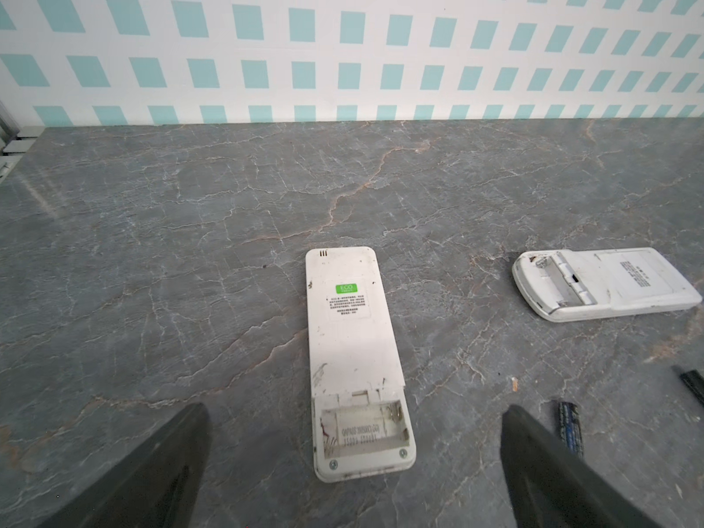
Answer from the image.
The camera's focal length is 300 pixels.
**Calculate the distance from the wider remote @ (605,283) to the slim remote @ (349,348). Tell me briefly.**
Roughly 21.4 cm.

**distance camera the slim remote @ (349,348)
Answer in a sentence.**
It's about 18.5 cm away.

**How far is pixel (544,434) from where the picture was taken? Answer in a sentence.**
It's 7.9 cm away.

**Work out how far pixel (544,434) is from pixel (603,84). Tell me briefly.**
About 62.4 cm.

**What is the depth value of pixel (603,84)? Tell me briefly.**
About 47.5 cm from the camera.

